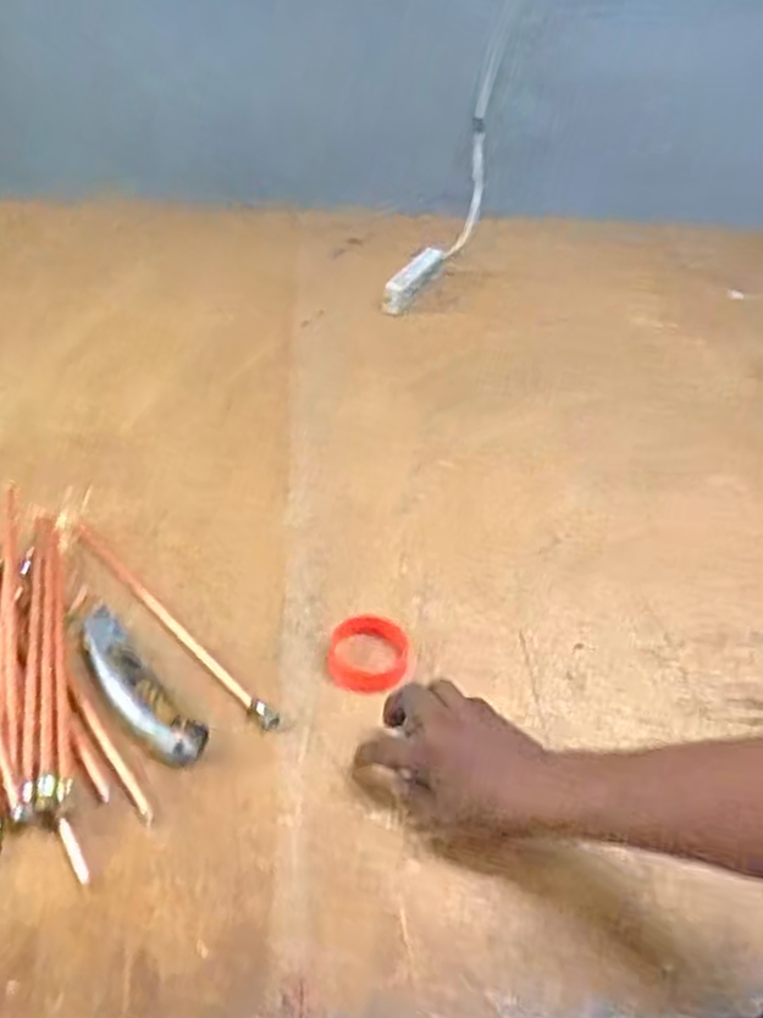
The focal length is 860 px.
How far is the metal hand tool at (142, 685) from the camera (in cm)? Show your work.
Opposite edges: (82, 616), (199, 759)
Real size parallel to the image plane ≈ 14.7 cm
Apparent size = √((199 − 82)² + (759 − 616)²) = 185 px
Depth = focal length × real size / apparent size = 860 × 14.7 / 185 = 68.3 cm
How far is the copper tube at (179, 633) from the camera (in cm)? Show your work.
Opposite edges: (68, 519), (279, 730)
Real size parallel to the image plane ≈ 25.7 cm
Apparent size = √((279 − 68)² + (730 − 519)²) = 298 px
Depth = focal length × real size / apparent size = 860 × 25.7 / 298 = 74.2 cm
